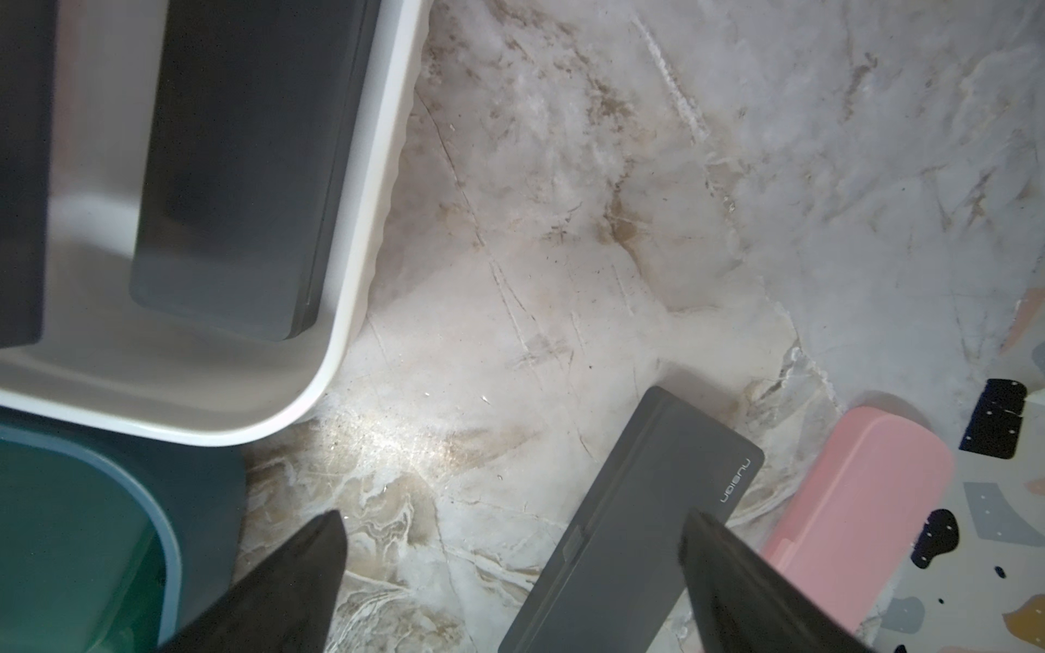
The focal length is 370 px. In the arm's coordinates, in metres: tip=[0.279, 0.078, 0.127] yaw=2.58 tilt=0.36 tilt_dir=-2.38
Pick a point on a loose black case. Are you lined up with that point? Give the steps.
Loose black case: at (621, 536)
Where the gripper would land: (499, 393)
Gap right in the image: about 0.068 m
Gap up in the image: about -0.072 m
Image right, in the arm's axes = (cos(yaw), sin(yaw)) = (cos(2.58), sin(2.58)) = (-0.846, 0.533)
Image up, in the arm's axes = (-sin(yaw), cos(yaw)) = (-0.533, -0.846)
Move = gap right * image right + gap up * image up = 0.068 * (-0.846, 0.533) + (-0.072) * (-0.533, -0.846) = (-0.019, 0.097) m
Target = tip + move = (0.279, 0.078) + (-0.019, 0.097) = (0.260, 0.175) m
Length of the move = sqrt((-0.019)^2 + 0.097^2) = 0.099 m
Lined up (within 0.02 m)? 0.099 >= 0.02, so no
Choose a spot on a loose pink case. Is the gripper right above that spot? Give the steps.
Loose pink case: at (860, 485)
Where the gripper would land: (499, 393)
Gap right in the image: about 0.224 m
Gap up in the image: about -0.057 m
Image right, in the arm's axes = (cos(yaw), sin(yaw)) = (cos(2.58), sin(2.58)) = (-0.846, 0.533)
Image up, in the arm's axes = (-sin(yaw), cos(yaw)) = (-0.533, -0.846)
Move = gap right * image right + gap up * image up = 0.224 * (-0.846, 0.533) + (-0.057) * (-0.533, -0.846) = (-0.159, 0.168) m
Target = tip + move = (0.279, 0.078) + (-0.159, 0.168) = (0.120, 0.246) m
Length of the move = sqrt((-0.159)^2 + 0.168^2) = 0.231 m
Lined up (within 0.02 m)? 0.231 >= 0.02, so no
